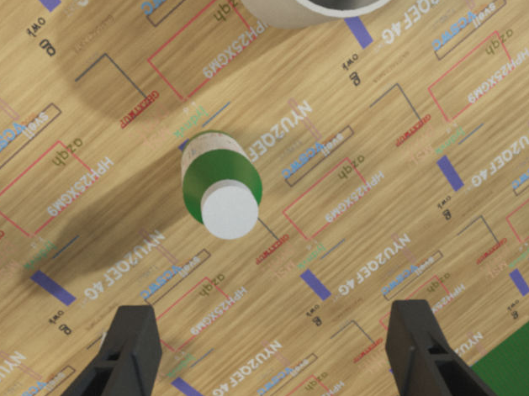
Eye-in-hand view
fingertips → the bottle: 12.1 cm
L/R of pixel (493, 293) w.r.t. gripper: right
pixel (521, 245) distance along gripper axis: 27.3 cm
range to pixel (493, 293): 45.0 cm
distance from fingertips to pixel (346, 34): 27.6 cm
